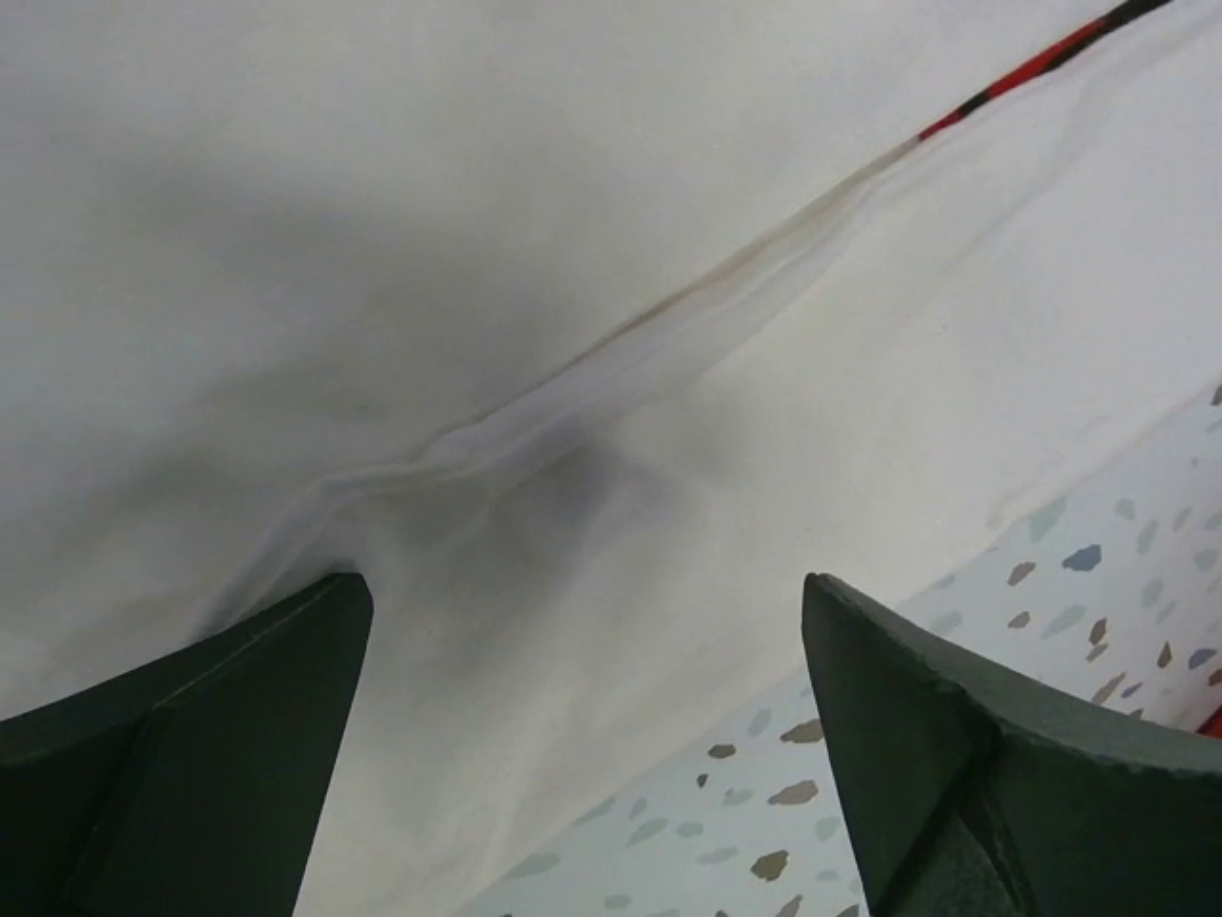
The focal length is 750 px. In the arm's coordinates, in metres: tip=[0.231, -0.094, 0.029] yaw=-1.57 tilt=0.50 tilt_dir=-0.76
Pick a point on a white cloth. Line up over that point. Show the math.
White cloth: at (312, 234)
Where the gripper would land: (551, 530)
Error right in the picture ≈ -0.039 m
Error up in the picture ≈ 0.067 m
Picture right, in the arm's axes = (cos(yaw), sin(yaw)) = (cos(-1.57), sin(-1.57)) = (0.001, -1.000)
Picture up, in the arm's axes = (-sin(yaw), cos(yaw)) = (1.000, 0.001)
Move = error right × picture right + error up × picture up = -0.039 × (0.001, -1.000) + 0.067 × (1.000, 0.001) = (0.067, 0.039) m
New position = tip + move = (0.231, -0.094) + (0.067, 0.039) = (0.298, -0.055) m
Length of the move = √(0.067² + 0.039²) = 0.078 m
Lined up before moving (within 0.02 m)? 0.078 ≥ 0.02, so no
